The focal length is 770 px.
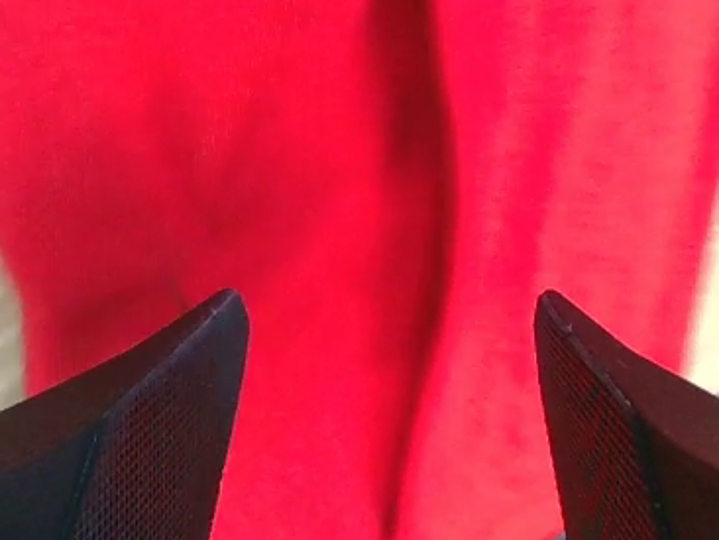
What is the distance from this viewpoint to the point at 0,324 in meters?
0.157

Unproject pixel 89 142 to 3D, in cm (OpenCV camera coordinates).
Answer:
(-5.0, -2.4, 14.6)

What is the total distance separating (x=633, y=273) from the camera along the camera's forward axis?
0.243m

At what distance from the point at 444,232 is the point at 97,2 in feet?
0.326

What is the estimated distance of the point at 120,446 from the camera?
0.092m

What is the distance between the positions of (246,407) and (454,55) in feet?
0.326

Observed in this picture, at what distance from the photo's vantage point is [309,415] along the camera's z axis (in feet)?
0.680

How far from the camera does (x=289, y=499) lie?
0.219 meters

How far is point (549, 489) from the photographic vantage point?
280mm

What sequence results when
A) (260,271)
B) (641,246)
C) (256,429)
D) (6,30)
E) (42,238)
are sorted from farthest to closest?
(641,246) → (256,429) → (260,271) → (42,238) → (6,30)

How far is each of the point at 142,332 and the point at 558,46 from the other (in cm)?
11.8

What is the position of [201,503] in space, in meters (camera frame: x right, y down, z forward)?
(-0.024, 0.036, 0.123)

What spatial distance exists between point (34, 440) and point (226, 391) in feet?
0.188

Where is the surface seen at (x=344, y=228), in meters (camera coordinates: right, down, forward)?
(-0.003, -0.010, 0.182)

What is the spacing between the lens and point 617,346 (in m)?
0.110

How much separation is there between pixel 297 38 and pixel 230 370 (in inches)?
2.53

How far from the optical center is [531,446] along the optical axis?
261mm

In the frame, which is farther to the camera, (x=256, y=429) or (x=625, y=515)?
(x=256, y=429)

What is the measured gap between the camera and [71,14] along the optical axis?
5.24 inches

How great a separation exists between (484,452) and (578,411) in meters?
0.150

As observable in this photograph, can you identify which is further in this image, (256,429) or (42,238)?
(256,429)

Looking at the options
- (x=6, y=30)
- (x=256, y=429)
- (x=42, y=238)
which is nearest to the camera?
(x=6, y=30)

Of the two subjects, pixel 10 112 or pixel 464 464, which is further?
pixel 464 464
